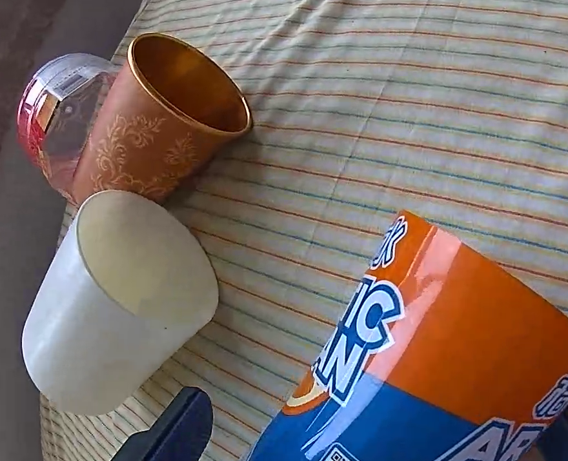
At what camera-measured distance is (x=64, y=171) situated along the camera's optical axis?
0.190 meters

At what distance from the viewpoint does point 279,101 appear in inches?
7.44

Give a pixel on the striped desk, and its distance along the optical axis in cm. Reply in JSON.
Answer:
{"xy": [496, 68], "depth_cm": 13.3}

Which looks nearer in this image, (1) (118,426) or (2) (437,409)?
(2) (437,409)

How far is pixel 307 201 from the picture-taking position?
166mm

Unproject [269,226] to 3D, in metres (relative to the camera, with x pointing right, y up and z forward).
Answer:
(-0.006, 0.002, 0.174)

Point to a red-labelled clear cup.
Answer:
(53,113)

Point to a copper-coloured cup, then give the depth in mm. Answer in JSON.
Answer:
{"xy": [160, 132], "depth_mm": 157}

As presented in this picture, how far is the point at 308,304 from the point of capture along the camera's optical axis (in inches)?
6.11

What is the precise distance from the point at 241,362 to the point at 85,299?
7.3 cm

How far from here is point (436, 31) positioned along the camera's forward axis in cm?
15.1

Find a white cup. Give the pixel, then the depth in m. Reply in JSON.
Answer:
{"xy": [121, 307], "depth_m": 0.131}

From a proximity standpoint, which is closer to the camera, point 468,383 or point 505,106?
point 468,383

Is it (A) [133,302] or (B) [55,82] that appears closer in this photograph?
(A) [133,302]

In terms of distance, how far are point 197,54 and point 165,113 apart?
67 millimetres

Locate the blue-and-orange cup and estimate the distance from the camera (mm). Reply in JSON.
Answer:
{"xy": [399, 436], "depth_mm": 67}

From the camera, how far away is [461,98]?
0.138 meters

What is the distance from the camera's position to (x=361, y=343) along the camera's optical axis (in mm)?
79

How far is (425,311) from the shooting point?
6.9cm

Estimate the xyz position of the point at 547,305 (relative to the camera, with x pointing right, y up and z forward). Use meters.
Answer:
(0.046, -0.012, 0.058)

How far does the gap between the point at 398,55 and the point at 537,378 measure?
145 millimetres

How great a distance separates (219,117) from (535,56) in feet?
0.494
